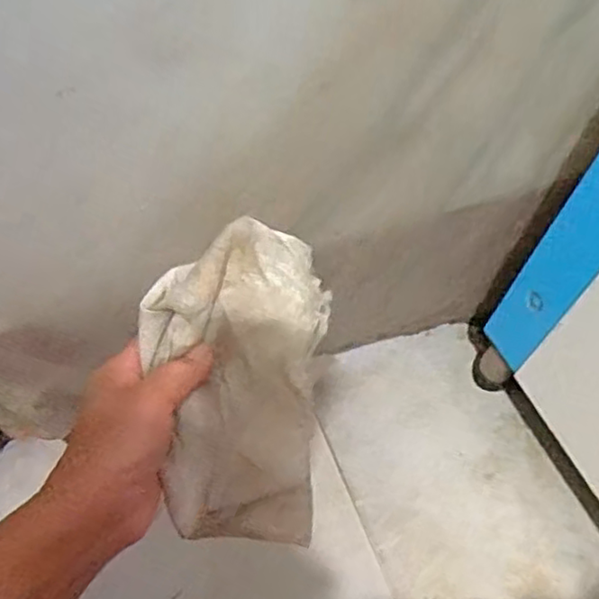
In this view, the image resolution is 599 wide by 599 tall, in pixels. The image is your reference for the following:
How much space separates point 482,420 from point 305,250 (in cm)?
61.6

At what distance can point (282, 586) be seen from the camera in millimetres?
771

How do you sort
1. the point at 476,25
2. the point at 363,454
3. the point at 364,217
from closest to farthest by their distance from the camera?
1. the point at 476,25
2. the point at 364,217
3. the point at 363,454

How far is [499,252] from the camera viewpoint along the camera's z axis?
0.903 m

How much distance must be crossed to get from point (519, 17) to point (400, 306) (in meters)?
0.425

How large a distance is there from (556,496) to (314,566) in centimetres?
33.9

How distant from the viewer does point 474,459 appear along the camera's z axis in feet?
2.939

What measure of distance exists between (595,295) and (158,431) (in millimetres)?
537

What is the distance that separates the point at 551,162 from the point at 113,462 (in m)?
0.624

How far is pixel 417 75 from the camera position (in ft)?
1.865

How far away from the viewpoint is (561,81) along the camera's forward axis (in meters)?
0.670

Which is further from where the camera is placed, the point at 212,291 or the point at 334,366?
the point at 334,366

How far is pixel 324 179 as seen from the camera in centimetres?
59.7

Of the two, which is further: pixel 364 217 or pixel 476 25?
pixel 364 217

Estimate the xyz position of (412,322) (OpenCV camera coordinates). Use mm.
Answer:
(161, 36, 981)

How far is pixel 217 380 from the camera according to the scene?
36.3 cm

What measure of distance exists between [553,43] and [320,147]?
0.747 feet

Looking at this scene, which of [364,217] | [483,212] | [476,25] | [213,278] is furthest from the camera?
[483,212]

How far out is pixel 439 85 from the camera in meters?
0.595

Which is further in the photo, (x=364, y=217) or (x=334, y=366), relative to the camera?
(x=334, y=366)

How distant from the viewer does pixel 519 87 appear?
65.3 cm

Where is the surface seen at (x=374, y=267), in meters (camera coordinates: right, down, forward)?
(0.085, -0.034, 0.792)

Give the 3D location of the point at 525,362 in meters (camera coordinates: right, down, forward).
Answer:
(0.277, 0.081, 0.843)
